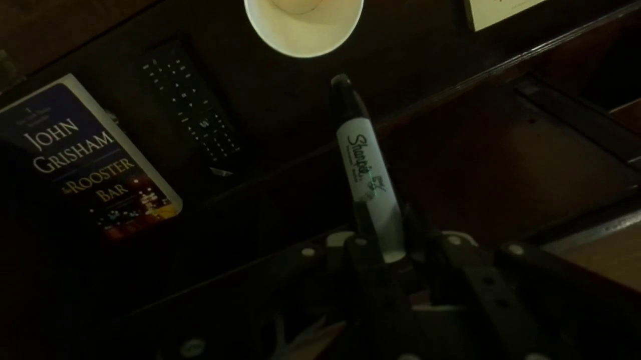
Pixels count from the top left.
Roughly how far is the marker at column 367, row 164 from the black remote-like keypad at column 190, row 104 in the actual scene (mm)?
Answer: I get 270 millimetres.
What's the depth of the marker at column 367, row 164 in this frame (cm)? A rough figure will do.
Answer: The marker at column 367, row 164 sits about 19 centimetres away.
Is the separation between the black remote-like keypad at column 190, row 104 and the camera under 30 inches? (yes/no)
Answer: Yes.
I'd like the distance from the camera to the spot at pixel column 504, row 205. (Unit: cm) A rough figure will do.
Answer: Roughly 30 centimetres.
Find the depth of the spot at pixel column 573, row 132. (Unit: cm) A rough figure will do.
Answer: Close to 33 centimetres.
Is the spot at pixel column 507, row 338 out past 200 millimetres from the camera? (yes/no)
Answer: No.
